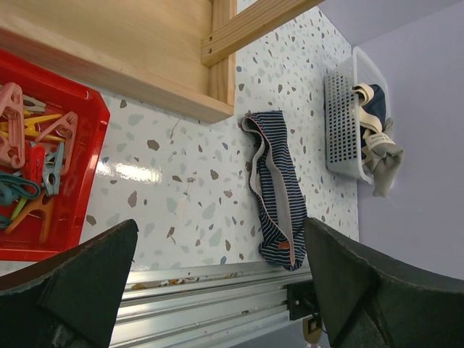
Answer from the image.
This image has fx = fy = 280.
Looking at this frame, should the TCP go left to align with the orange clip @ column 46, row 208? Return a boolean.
true
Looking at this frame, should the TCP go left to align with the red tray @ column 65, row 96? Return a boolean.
true
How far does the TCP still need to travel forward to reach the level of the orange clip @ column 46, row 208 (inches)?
roughly 3.2 inches
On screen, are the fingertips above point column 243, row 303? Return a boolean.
true
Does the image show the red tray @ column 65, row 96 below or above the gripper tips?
above
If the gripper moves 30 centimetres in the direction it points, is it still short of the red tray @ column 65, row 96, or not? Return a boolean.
false
